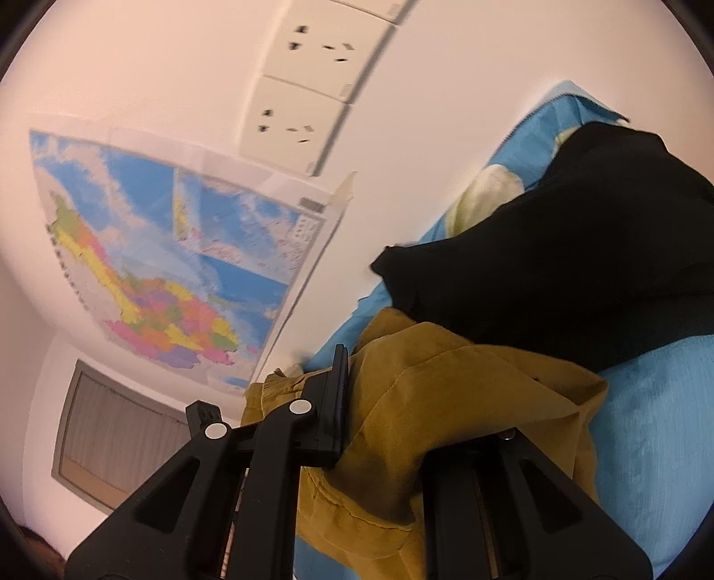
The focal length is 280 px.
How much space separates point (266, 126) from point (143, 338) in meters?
0.743

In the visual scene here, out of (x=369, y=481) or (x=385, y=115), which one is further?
(x=385, y=115)

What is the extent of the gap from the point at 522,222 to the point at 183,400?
1625 millimetres

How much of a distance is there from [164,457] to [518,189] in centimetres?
191.9

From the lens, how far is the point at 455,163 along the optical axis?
235mm

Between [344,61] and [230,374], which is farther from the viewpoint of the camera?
[230,374]

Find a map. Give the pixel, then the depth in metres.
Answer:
[179,268], 0.381 metres

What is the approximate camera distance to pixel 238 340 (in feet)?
1.833

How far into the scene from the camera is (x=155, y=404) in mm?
1263

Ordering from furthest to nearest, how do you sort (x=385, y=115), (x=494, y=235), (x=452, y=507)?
(x=385, y=115) > (x=494, y=235) > (x=452, y=507)

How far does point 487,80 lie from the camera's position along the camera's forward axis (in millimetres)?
165

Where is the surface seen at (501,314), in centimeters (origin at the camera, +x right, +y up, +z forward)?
(9.6, -1.6, 16.3)

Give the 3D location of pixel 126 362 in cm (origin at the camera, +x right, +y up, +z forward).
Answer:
(-100.6, -31.5, 86.2)

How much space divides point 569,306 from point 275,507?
16.1 cm

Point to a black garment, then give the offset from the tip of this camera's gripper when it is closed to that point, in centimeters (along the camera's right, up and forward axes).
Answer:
(580,259), offset (12.1, 5.3, -1.8)

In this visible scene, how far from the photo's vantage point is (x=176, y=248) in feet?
1.140

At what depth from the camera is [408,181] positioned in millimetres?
258

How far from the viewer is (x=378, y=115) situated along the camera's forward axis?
206 millimetres

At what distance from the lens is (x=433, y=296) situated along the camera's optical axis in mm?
238
